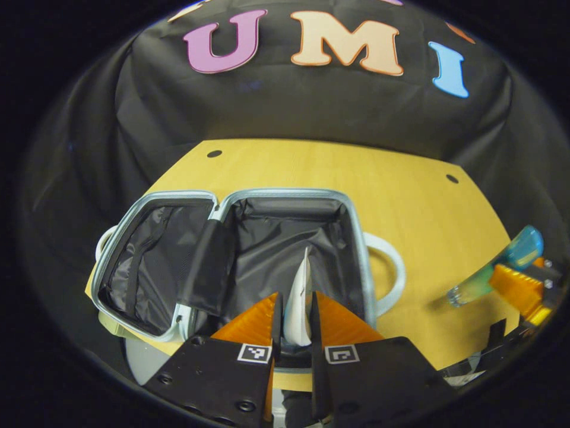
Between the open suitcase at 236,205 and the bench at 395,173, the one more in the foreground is the open suitcase.
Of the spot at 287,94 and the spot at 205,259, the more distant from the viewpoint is the spot at 287,94.
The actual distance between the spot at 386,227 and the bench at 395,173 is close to 10 inches.
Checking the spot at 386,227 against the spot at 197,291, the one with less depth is the spot at 197,291.
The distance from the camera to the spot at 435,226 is 13 inches.
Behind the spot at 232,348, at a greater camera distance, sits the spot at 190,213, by 11 inches.
